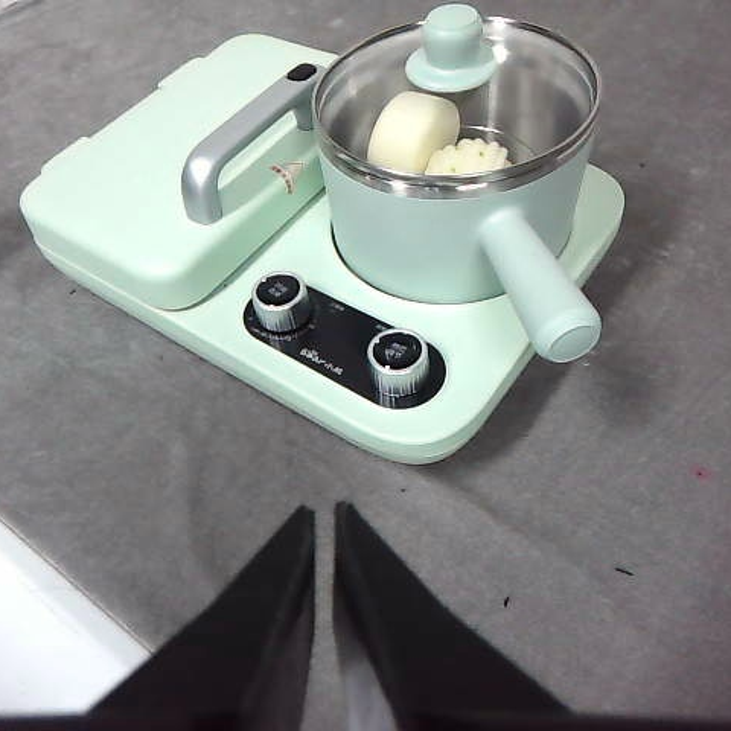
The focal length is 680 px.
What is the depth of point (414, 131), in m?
0.41
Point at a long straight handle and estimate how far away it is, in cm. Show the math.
Pixel: (561, 320)
Edge pixels: (513, 304), (561, 269)
Size in the image = sqrt((561 - 513)^2 + (304 - 269)^2) = 59 px
Real size ≈ 2.7 cm
Depth = focal length * real size / size in the image = 680 * 2.7 / 59 = 31.1 cm
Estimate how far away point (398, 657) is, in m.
0.07
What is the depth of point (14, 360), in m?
0.50
